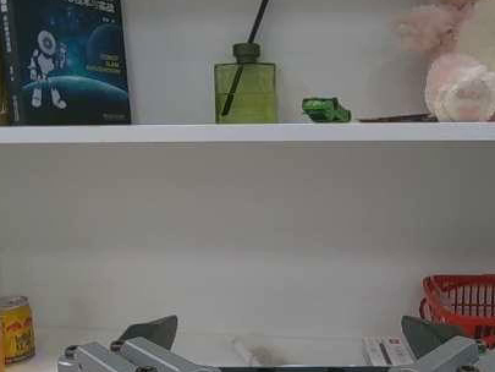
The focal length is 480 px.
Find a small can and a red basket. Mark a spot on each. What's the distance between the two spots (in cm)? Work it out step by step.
Small can: at (15, 306), depth ≈ 70.1 cm
Red basket: at (472, 302), depth ≈ 74.2 cm
Difference in the image plane ≈ 68.7 cm
Depth difference = 74.2 − 70.1 = 4.1 cm
Straight-line distance = √(difference in the image plane² + depth difference²) = √(68.7² + 4.1²) = 68.8 cm
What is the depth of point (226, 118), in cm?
50.3
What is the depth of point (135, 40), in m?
0.737
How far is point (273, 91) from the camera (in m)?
0.691
